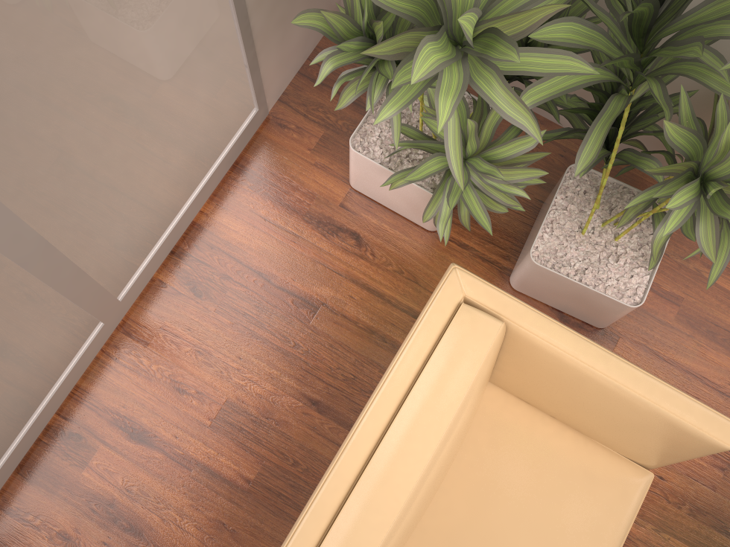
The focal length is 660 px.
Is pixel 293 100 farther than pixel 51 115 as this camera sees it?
Yes

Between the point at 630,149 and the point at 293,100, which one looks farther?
the point at 293,100

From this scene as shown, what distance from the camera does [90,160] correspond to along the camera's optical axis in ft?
6.06

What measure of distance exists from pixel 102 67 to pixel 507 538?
5.58ft

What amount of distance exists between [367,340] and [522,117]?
129 cm

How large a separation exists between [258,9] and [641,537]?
2.28 meters

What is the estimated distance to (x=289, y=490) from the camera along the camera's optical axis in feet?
7.59

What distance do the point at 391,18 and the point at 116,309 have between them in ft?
4.71

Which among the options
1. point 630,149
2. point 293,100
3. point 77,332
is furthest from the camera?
point 293,100

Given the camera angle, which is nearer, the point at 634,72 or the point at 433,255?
the point at 634,72

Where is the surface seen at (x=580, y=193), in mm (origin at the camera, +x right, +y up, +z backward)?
(773, 283, -2389)

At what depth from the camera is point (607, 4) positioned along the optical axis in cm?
172

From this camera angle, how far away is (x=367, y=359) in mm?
2474

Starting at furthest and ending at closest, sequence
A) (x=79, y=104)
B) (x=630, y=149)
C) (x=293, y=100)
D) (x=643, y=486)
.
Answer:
(x=293, y=100) > (x=630, y=149) > (x=643, y=486) > (x=79, y=104)

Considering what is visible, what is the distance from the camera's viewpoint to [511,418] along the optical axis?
202 cm

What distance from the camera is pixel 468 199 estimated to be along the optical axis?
7.02ft

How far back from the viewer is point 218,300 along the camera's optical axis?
2.54 m

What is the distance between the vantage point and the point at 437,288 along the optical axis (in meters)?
1.75

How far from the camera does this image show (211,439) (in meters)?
2.37

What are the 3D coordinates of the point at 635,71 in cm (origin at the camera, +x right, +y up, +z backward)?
(63, 47, -158)

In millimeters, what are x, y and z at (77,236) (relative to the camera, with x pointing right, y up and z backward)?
(-850, 108, -1962)

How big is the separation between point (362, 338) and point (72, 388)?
1.08 m

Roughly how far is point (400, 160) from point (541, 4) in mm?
961
